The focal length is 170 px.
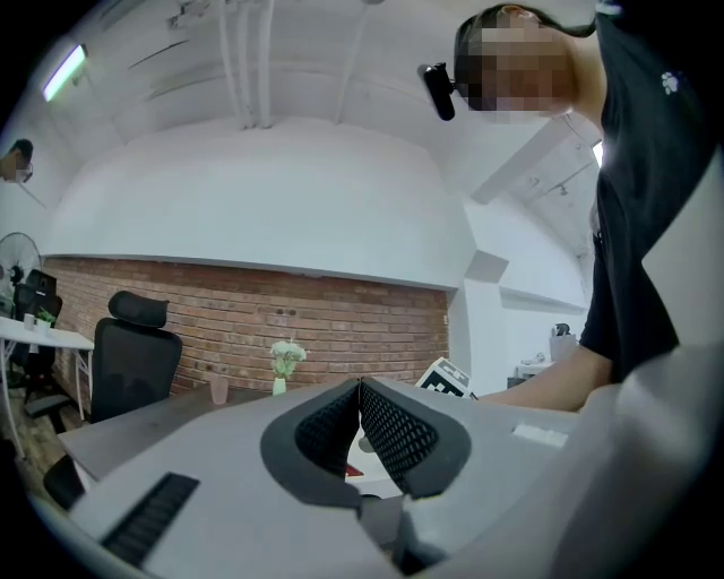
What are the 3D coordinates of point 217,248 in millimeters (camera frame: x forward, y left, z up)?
(784, 817, 237)

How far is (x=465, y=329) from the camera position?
1044 millimetres

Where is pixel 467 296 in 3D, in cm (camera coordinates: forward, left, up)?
(107.6, -73.4, -4.8)

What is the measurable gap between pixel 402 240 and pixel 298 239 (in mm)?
668

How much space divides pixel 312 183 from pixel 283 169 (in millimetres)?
275

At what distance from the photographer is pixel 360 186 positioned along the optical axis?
115.9 cm

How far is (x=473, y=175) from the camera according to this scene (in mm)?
1108

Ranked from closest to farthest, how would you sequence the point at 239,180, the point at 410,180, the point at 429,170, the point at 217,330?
the point at 217,330 < the point at 239,180 < the point at 410,180 < the point at 429,170

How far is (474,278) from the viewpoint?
3.706ft

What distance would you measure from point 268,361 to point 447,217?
163.8 cm

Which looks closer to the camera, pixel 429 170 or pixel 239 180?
pixel 239 180

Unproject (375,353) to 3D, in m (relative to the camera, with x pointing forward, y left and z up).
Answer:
(1.006, -0.079, -0.390)

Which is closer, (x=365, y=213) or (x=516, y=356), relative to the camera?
(x=365, y=213)

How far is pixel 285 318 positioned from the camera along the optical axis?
0.926m

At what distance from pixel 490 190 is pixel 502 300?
107.8 centimetres

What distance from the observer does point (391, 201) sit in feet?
3.919

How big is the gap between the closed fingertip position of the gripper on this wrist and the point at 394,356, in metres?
1.013

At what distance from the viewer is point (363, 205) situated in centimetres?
111.3

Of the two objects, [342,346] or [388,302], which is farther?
[388,302]

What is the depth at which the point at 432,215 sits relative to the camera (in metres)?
1.276

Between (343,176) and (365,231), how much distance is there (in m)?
0.515

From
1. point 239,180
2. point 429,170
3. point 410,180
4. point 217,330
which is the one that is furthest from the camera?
point 429,170

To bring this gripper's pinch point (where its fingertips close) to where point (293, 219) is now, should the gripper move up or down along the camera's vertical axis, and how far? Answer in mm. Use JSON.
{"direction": "up", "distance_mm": 478}

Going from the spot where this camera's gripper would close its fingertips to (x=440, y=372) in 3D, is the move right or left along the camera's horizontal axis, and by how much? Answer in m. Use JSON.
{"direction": "right", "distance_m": 0.102}

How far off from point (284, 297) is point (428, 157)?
2056mm

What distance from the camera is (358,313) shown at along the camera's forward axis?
1.044 m

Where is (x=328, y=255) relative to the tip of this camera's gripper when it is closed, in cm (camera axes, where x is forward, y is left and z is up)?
(83.7, 19.8, 25.2)
